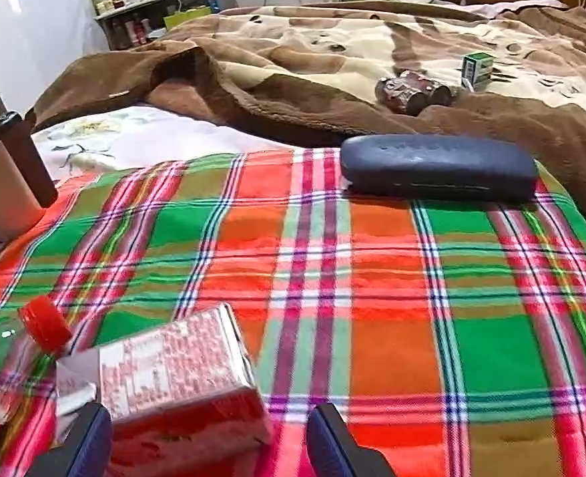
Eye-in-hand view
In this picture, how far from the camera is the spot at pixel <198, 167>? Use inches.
Approximately 13.8in.
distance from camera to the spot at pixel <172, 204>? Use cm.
Approximately 30.5cm.
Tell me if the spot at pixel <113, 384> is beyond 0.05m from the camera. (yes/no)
Yes.
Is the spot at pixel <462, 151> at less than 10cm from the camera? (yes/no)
No.
